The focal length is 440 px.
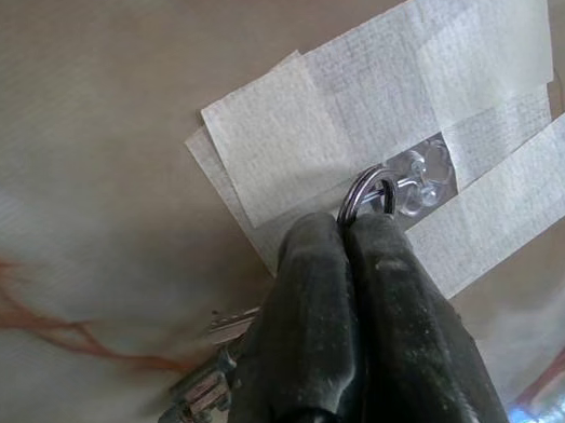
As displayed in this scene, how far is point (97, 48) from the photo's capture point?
83mm

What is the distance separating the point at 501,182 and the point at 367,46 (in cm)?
6.3

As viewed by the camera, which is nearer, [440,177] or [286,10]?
[286,10]

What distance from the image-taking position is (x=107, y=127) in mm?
89

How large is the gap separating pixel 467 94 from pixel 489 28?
1.7 centimetres

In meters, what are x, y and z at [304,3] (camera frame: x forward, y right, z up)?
(0.093, 0.005, 0.045)

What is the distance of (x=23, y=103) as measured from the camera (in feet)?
0.27

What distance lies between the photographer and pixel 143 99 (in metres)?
0.09

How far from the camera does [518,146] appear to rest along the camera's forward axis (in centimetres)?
12.7

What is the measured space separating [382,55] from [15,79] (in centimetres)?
7.8

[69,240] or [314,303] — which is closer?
[314,303]

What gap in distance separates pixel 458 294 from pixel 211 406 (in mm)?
86

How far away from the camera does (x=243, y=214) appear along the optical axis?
0.347ft

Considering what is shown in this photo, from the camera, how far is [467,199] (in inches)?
5.03

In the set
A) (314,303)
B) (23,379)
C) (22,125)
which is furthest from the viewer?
(23,379)

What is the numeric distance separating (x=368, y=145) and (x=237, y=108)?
3.5cm

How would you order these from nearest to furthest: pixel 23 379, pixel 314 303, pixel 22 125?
pixel 314 303 < pixel 22 125 < pixel 23 379

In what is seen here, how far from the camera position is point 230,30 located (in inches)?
3.54

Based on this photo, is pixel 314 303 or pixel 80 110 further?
pixel 80 110

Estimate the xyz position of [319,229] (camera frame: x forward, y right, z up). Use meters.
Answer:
(0.092, 0.008, -0.004)

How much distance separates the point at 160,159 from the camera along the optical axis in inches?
3.72

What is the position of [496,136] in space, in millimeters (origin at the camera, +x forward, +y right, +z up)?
(123, 62, 22)
